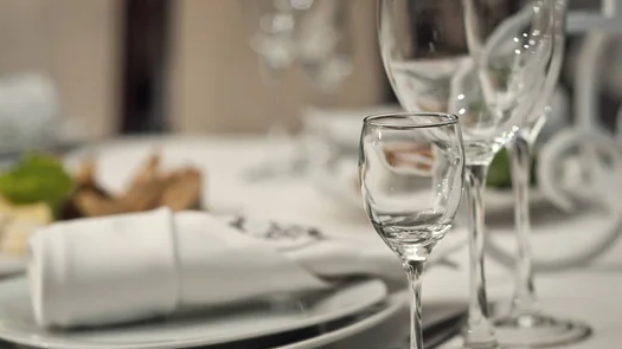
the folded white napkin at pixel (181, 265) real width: 0.056 m
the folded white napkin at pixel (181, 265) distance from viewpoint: 0.963 m
